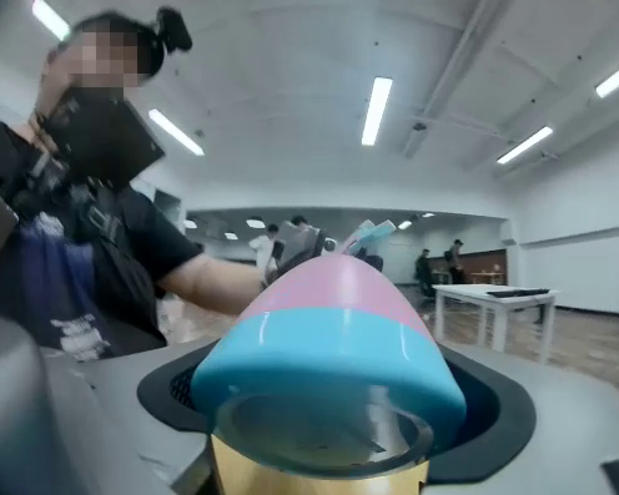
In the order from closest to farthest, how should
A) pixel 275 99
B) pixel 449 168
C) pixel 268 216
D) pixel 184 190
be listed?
pixel 275 99, pixel 449 168, pixel 184 190, pixel 268 216

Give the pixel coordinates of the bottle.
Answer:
(330, 339)

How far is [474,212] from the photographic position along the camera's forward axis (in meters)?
4.998

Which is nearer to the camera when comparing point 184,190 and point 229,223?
point 184,190

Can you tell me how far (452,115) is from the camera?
322.6cm

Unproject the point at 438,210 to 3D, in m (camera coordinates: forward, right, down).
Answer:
(5.245, 4.163, -1.227)

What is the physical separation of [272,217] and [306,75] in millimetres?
5682

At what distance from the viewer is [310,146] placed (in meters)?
5.655

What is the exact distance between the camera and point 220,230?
28.320 feet

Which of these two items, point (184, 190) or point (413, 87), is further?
point (184, 190)

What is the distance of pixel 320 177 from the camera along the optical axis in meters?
5.781

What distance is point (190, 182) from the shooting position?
21.016ft

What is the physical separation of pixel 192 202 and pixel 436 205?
28.041 ft

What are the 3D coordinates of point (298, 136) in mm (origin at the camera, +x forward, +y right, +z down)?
(5225, -364, -3345)

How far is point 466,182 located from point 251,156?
7.440 metres

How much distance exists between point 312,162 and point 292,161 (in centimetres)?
65.7

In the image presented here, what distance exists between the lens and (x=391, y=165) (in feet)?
17.822

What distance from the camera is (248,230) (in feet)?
27.457
